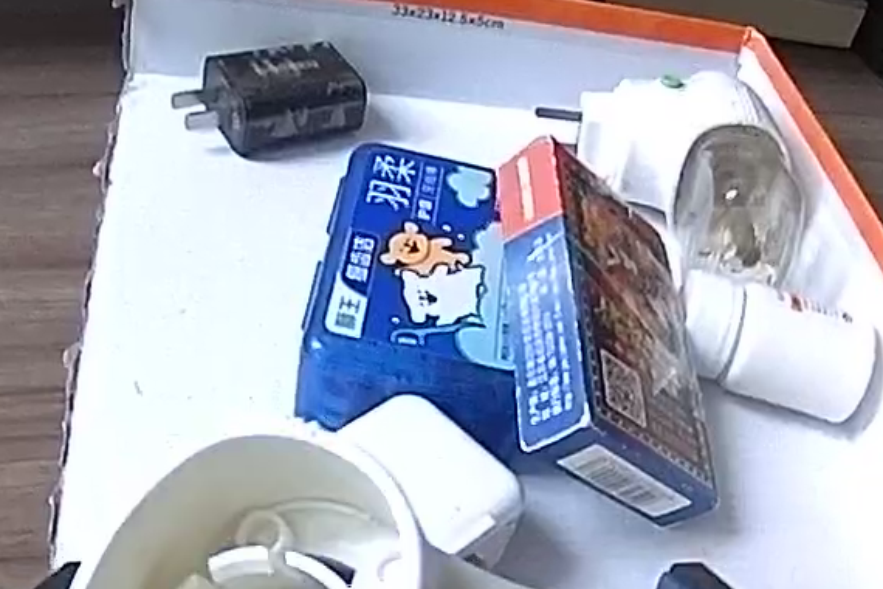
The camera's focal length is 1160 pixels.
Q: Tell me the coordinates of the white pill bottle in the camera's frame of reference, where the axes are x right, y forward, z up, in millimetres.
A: (111, 312, -8)
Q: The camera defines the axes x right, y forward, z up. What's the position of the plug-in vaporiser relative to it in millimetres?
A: (94, 349, 49)
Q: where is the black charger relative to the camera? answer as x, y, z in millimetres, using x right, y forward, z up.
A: (-33, 369, 71)
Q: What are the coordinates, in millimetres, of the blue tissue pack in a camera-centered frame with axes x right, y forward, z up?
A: (2, 286, 4)
